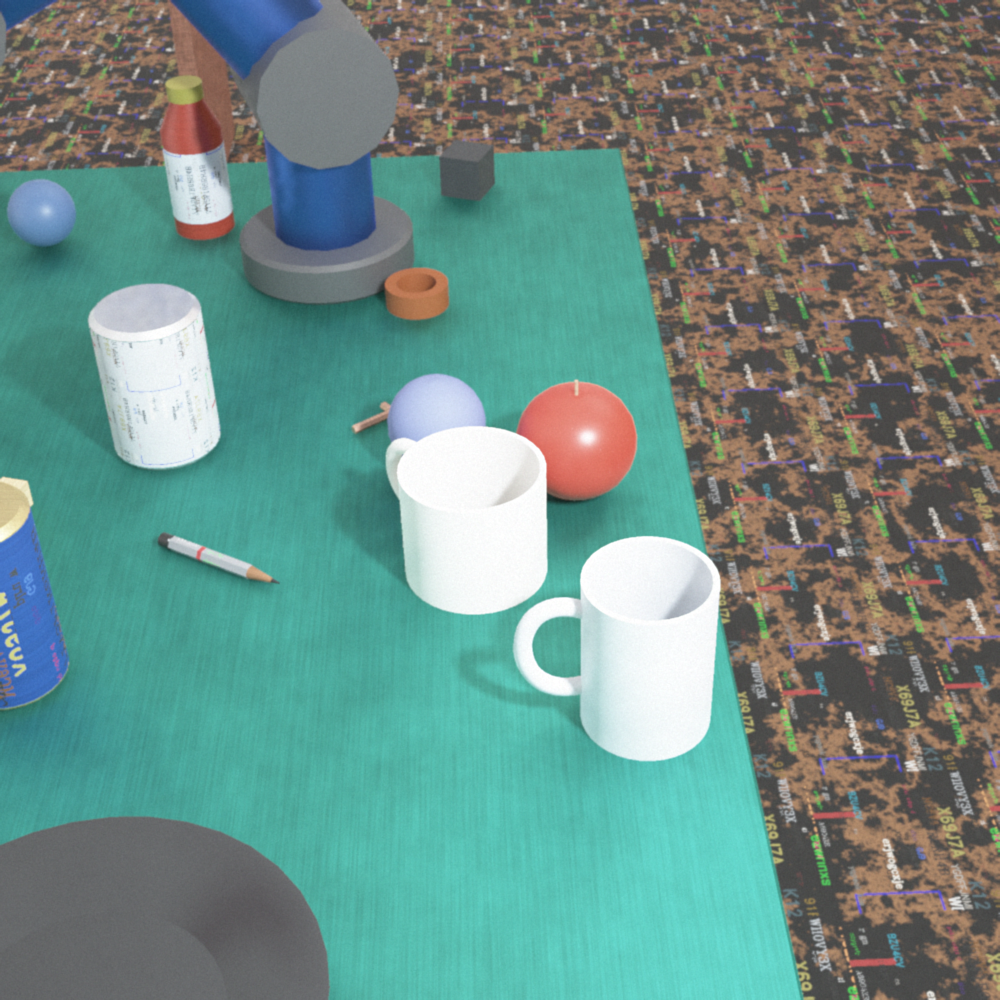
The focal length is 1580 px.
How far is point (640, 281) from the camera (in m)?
1.29
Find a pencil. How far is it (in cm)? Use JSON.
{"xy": [212, 558], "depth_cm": 100.1}
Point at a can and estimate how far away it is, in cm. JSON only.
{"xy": [155, 375], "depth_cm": 104.5}
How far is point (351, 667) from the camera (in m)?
0.93
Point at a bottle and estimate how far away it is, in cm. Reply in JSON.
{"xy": [195, 162], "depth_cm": 133.0}
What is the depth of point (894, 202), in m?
3.29
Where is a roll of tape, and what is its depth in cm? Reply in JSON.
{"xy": [417, 293], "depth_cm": 124.6}
